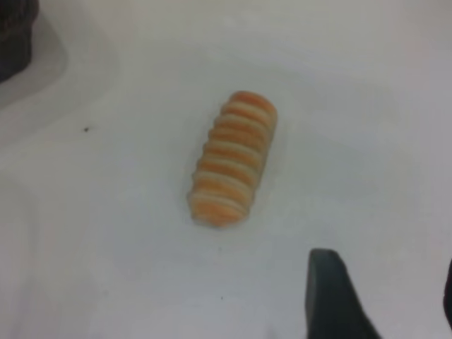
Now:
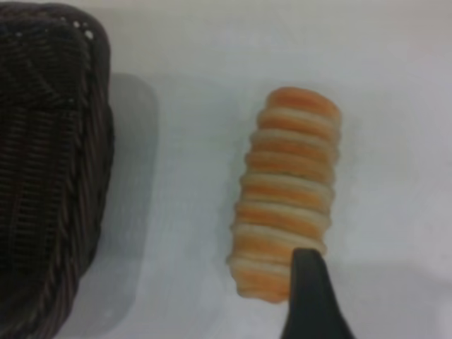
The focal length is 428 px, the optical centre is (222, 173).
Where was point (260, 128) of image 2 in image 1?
[222, 114]
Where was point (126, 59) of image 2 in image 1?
[133, 58]
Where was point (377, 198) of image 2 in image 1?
[294, 173]
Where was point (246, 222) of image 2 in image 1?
[204, 170]
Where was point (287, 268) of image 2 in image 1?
[228, 199]
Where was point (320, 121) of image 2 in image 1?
[262, 113]
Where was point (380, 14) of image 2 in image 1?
[313, 57]
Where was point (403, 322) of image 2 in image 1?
[300, 254]
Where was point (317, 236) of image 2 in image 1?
[250, 185]
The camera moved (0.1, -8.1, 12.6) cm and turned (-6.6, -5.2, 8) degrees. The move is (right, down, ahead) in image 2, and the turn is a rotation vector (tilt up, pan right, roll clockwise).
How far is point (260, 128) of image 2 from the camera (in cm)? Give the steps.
Same point in image 1: (222, 114)
Lens distortion: small
With the camera's turn undone = (222, 114) rotated by (6.6, 5.2, -8) degrees = (249, 60)
Disparity in y = 60 − 128 = -68 px
Pixels from centre = 60 − 173 = -113 px
Depth = (focal length × move down − pixels from centre × move ahead) ÷ disparity = (428 × (-8.1) − (-113) × 12.6) ÷ (-68) = (-3466.8 − (-1423.8)) ÷ (-68) = -2043 ÷ (-68) = 30.0 cm
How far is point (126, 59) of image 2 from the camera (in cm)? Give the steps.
Same point in image 1: (133, 58)
Lens distortion: small
With the camera's turn undone = (133, 58) rotated by (6.6, 5.2, -8) degrees = (151, 17)
Disparity in y = 17 − 59 = -42 px
Pixels from centre = 17 − 173 = -156 px
Depth = (focal length × move down − pixels from centre × move ahead) ÷ disparity = (428 × (-8.1) − (-156) × 12.6) ÷ (-42) = (-3466.8 − (-1965.6)) ÷ (-42) = -1501.2 ÷ (-42) = 35.7 cm
